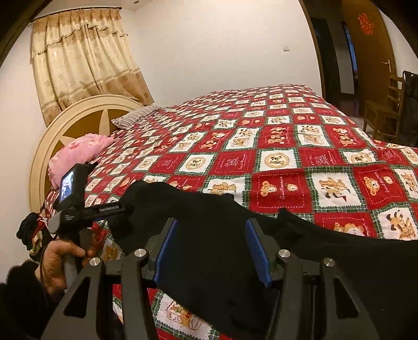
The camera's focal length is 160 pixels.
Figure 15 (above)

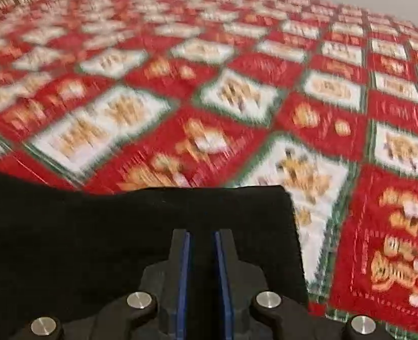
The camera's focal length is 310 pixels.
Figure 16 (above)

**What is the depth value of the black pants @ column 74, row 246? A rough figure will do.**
About 0.14 meters.

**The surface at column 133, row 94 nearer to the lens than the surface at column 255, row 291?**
No.

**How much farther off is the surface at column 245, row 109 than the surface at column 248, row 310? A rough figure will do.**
About 0.24 meters.

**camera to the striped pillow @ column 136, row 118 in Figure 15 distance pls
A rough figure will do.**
About 1.51 meters.

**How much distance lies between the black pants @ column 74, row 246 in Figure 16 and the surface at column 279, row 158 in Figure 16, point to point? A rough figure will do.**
About 0.18 meters.

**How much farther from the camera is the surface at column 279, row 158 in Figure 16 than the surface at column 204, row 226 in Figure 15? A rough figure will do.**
0.05 meters.

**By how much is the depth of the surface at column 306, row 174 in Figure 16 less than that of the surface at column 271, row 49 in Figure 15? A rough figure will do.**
1.25 meters.

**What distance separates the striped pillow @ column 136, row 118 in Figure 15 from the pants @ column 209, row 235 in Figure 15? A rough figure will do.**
About 1.71 meters.

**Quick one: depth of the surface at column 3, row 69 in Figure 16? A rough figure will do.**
About 0.42 meters.

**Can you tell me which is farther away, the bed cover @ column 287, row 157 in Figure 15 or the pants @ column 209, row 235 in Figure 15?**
The bed cover.

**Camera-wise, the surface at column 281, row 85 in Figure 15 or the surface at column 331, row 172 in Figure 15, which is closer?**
The surface at column 331, row 172 in Figure 15.

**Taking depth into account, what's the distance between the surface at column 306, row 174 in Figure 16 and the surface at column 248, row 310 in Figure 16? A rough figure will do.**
About 0.18 meters.

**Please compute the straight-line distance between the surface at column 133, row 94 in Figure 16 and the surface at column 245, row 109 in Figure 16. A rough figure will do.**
About 0.12 meters.

